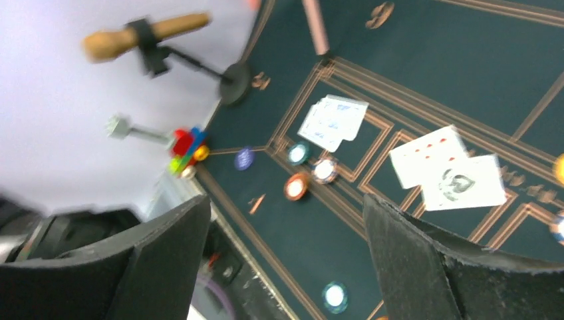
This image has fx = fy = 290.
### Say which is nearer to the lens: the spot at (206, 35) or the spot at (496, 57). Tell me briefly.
Looks like the spot at (496, 57).

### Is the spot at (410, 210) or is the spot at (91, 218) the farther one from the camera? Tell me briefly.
The spot at (410, 210) is deeper.

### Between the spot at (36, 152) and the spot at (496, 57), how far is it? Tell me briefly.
Around 0.846 metres.

